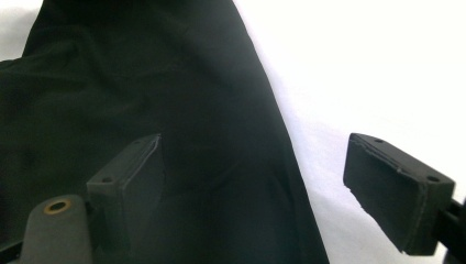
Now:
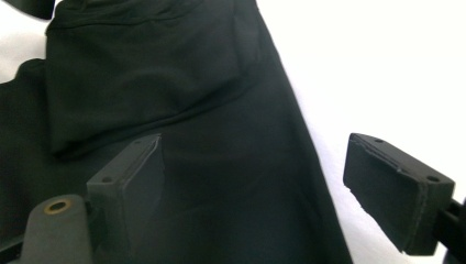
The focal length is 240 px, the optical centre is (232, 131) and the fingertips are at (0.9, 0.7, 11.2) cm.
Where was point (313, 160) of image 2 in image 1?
[288, 148]
